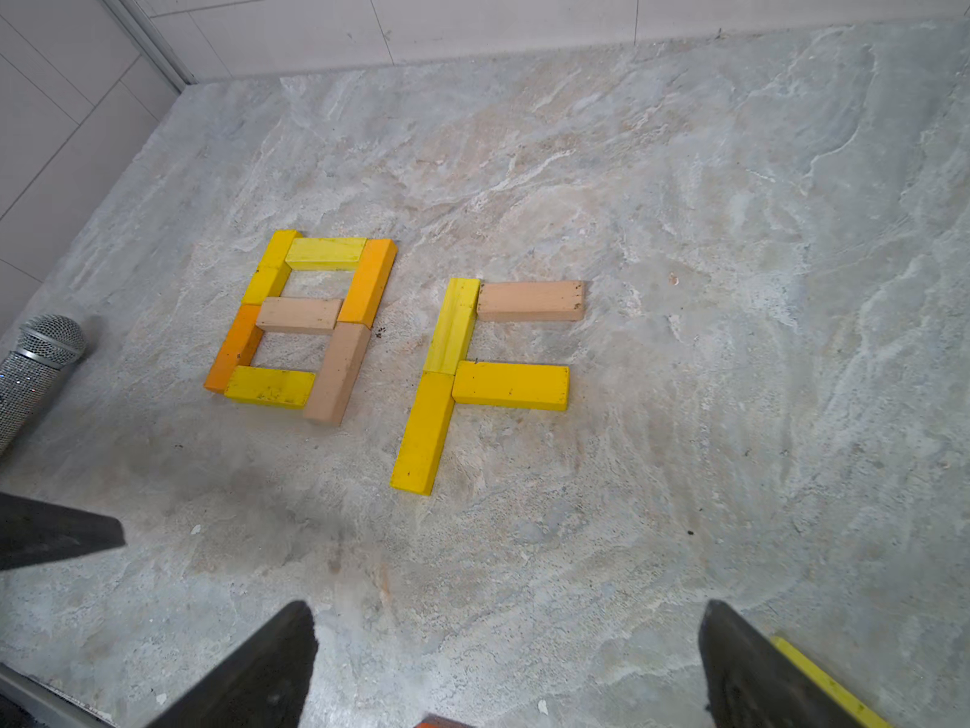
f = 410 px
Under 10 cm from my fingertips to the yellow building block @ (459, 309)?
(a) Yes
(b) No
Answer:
(b)
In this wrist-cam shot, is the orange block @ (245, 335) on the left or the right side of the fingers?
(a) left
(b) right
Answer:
(a)
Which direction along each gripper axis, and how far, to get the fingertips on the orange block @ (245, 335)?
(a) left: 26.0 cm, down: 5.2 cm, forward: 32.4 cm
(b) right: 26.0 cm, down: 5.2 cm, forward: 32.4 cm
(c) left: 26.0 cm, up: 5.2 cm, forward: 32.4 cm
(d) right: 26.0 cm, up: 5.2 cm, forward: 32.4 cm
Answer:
(a)
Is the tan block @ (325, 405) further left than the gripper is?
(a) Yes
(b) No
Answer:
(a)
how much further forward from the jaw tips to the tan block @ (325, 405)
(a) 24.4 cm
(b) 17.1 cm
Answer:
(a)
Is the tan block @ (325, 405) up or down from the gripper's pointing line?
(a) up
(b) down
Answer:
(b)
